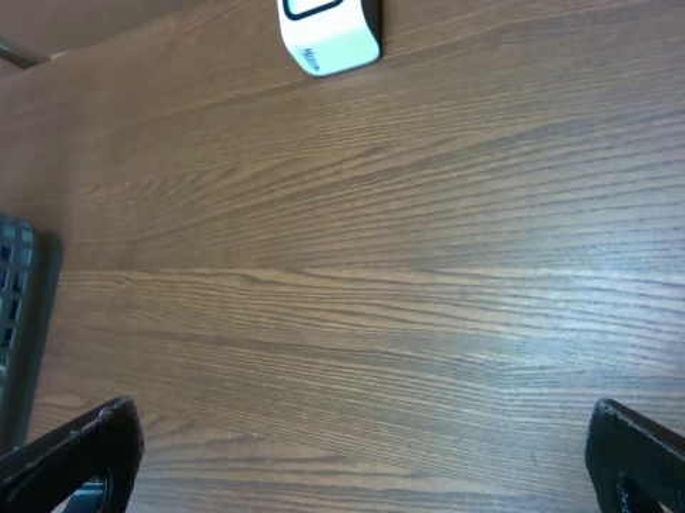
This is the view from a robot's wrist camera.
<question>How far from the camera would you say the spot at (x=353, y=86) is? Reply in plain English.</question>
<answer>Roughly 47.8 cm.</answer>
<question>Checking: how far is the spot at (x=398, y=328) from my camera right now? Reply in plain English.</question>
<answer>That's 39.9 cm.</answer>
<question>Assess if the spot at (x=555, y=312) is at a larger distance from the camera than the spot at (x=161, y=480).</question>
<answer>no</answer>
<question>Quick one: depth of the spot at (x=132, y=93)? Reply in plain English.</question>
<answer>It's roughly 67.9 cm from the lens.</answer>
